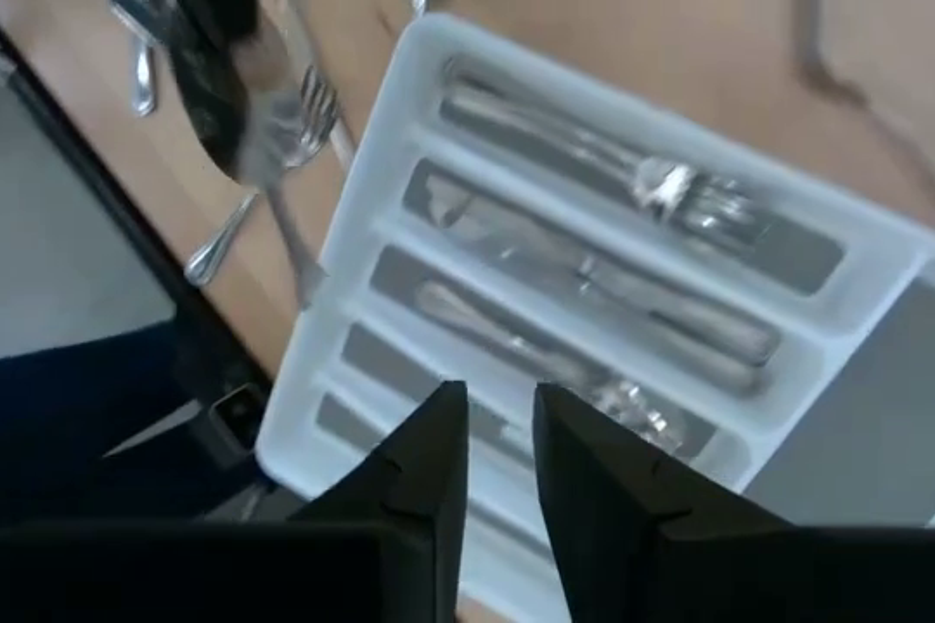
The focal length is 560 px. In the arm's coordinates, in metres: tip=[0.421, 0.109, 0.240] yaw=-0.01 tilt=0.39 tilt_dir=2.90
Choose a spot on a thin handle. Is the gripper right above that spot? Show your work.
Thin handle: at (205, 260)
Where the gripper would land: (616, 248)
Gap right in the image ≈ -0.294 m
Gap up in the image ≈ -0.029 m
Image right, in the arm's axes = (cos(yaw), sin(yaw)) = (cos(-0.01), sin(-0.01)) = (1.000, -0.010)
Image up, in the arm's axes = (-sin(yaw), cos(yaw)) = (0.010, 1.000)
Move = gap right × image right + gap up × image up = -0.294 × (1.000, -0.010) + (-0.029) × (0.010, 1.000) = (-0.294, -0.026) m
Goal = tip + move = (0.421, 0.109) + (-0.294, -0.026) = (0.127, 0.083) m
Length of the move = √((-0.294)² + (-0.026)²) = 0.295 m
Lined up (within 0.02 m)? 0.295 ≥ 0.02, so no
